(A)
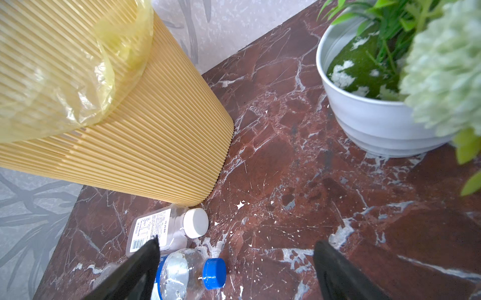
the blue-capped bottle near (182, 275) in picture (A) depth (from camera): 8 inches
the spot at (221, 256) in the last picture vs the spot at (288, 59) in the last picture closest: The spot at (221, 256) in the last picture
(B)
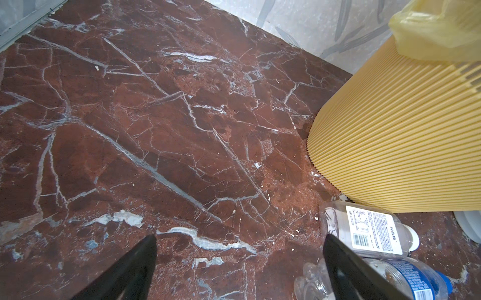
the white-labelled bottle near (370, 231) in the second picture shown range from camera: 10 inches
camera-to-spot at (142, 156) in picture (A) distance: 8 inches
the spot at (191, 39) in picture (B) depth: 13 inches
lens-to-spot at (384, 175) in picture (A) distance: 7 inches
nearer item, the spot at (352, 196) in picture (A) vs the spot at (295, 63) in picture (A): The spot at (352, 196) in picture (A)
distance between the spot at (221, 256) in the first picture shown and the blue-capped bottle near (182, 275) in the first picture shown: 2 inches
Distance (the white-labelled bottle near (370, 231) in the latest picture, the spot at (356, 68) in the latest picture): 18 inches
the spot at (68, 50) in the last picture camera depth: 10 inches
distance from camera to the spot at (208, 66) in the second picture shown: 13 inches
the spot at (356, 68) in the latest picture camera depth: 20 inches
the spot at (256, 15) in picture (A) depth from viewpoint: 16 inches
